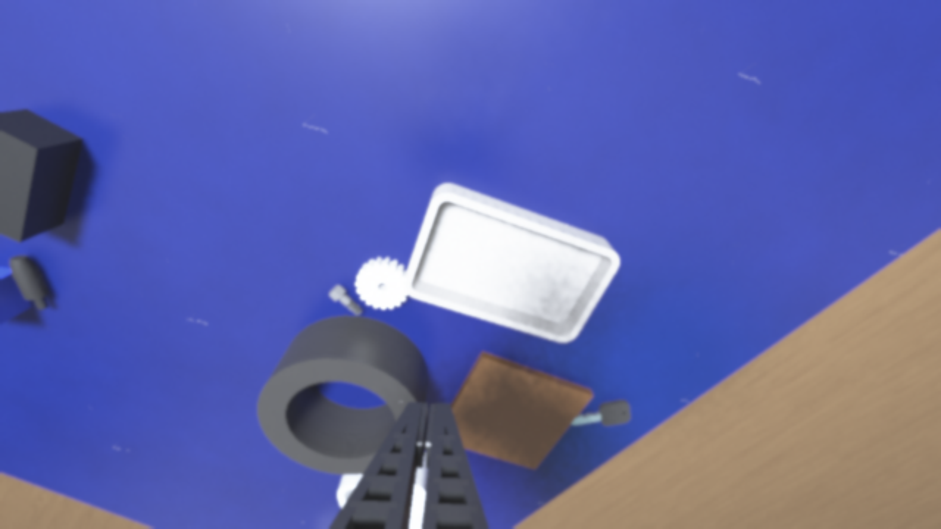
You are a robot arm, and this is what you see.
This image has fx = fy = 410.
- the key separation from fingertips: 10.3 in
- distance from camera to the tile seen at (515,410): 13.3 in
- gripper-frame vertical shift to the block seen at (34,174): Up: 1.7 in
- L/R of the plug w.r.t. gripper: Left
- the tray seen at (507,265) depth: 11.0 in
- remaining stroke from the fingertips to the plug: 5.5 in
